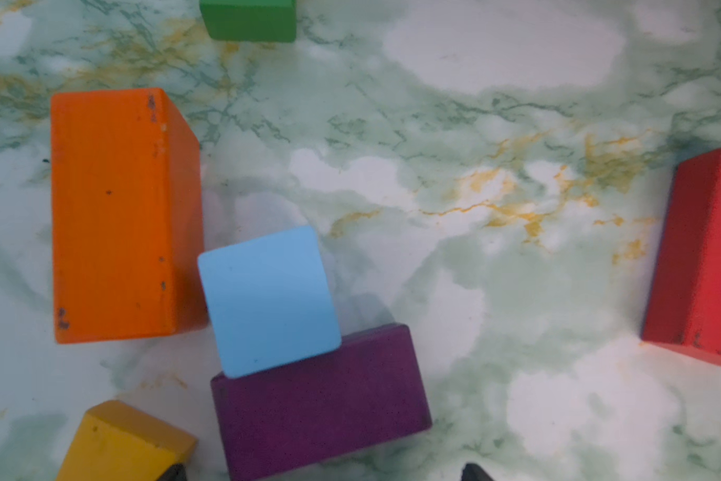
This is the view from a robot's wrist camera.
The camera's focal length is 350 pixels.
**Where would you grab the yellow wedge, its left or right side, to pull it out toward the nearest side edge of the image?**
Left.

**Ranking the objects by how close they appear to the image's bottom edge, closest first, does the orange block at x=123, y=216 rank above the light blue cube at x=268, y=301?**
No.

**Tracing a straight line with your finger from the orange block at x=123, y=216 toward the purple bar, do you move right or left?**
Right.

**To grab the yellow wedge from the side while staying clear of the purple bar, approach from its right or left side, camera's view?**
Left.

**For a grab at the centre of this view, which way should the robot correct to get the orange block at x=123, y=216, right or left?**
Left.

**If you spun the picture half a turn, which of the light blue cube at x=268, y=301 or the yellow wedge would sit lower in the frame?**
The light blue cube.

